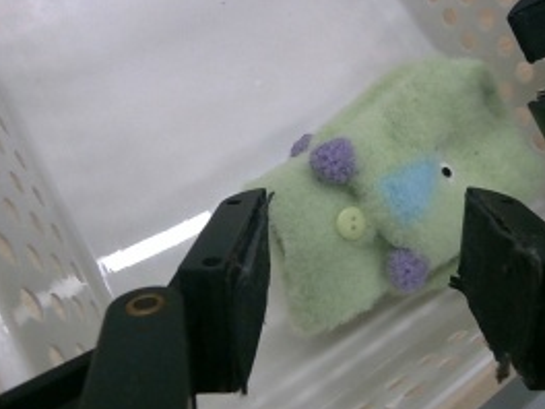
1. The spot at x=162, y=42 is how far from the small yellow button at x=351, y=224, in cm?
12.7 centimeters.
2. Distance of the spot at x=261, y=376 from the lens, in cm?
17.5 centimeters.
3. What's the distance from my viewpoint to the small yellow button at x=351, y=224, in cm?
15.3 centimeters.
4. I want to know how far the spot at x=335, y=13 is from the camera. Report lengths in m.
0.226 meters.
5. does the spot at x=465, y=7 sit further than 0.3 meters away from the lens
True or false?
False.
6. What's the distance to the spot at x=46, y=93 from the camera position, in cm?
19.9 centimeters.
